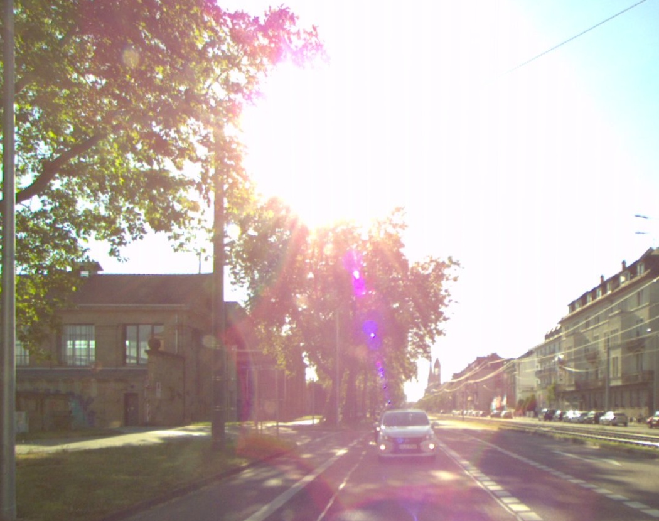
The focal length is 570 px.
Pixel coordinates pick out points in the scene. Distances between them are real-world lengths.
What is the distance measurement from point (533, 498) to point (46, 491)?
8.42 metres

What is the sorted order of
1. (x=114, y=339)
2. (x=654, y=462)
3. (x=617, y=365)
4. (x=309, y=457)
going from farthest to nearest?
(x=617, y=365)
(x=114, y=339)
(x=309, y=457)
(x=654, y=462)

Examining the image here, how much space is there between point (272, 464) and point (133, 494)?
22.6 ft

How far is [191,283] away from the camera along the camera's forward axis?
4349cm

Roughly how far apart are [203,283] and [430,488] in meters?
34.6

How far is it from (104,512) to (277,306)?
33.4 meters

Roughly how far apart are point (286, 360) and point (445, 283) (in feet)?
68.6

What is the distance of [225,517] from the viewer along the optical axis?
8.33 m

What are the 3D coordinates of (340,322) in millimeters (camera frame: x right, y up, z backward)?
(1102, -5493, -50996)

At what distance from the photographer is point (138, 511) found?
27.8 feet

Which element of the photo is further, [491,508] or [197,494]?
[197,494]

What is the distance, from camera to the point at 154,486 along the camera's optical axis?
34.8 ft

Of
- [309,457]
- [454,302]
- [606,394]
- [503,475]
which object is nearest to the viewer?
[503,475]

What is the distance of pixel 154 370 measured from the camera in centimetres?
3472

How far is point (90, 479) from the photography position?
36.9 ft

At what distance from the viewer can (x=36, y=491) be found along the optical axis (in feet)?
31.1

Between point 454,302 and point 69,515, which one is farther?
point 454,302

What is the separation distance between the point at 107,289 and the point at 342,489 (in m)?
35.9

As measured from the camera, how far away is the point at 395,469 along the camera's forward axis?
46.7 feet

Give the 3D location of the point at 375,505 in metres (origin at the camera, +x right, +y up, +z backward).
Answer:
(0.74, -4.00, -8.82)

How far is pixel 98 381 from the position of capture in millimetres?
35156

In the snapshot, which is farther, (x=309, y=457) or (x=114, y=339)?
(x=114, y=339)

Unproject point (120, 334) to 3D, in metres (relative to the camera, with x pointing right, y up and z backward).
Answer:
(-13.80, -5.16, -40.10)
